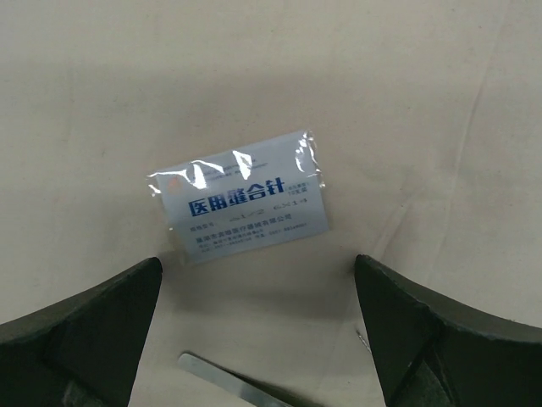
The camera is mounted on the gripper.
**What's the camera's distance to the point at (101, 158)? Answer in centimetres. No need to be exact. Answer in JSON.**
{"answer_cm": 14}

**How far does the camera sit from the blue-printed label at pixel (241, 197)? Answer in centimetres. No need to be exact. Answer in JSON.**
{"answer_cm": 14}

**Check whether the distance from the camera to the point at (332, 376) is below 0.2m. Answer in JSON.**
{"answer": true}

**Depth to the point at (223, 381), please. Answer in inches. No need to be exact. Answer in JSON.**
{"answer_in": 6}

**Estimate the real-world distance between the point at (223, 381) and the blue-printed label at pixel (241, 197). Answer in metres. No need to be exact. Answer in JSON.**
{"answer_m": 0.09}

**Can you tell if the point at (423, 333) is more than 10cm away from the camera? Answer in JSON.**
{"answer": false}

